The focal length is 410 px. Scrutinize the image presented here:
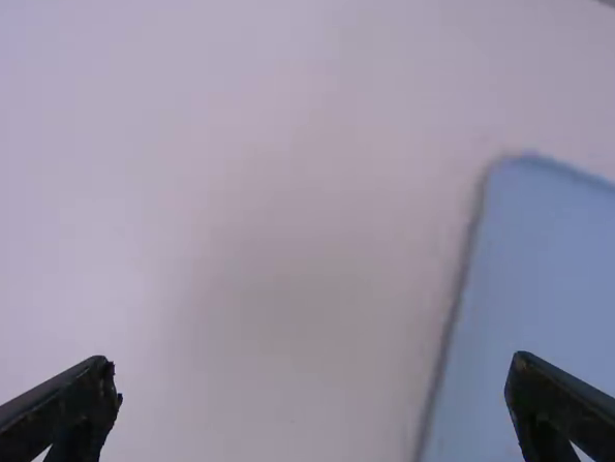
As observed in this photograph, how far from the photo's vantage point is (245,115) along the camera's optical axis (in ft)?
0.805

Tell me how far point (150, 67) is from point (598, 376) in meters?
0.358

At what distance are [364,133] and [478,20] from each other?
12.4 cm

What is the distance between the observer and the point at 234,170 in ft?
0.793

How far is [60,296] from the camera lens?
0.219 metres

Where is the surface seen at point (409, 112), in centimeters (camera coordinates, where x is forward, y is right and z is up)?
(26.7, 6.8, 7.9)

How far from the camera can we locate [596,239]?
0.286 metres

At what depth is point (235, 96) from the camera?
0.803ft

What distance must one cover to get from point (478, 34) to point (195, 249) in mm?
243

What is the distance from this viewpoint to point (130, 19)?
0.235 m

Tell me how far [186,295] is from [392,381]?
0.137 metres

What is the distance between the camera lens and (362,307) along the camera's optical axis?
0.827 feet

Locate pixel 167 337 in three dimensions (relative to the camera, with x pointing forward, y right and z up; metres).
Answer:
(0.229, -0.079, -0.060)

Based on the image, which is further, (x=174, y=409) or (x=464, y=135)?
(x=464, y=135)

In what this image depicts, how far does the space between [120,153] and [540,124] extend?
0.922ft

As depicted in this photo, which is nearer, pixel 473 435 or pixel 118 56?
pixel 118 56

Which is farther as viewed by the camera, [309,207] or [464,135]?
[464,135]

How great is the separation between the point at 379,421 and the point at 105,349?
16.6cm

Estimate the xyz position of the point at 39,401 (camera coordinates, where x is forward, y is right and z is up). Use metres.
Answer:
(0.071, -0.047, -0.030)

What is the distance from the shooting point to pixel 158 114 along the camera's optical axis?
23.5 centimetres

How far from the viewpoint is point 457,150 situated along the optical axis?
0.272m
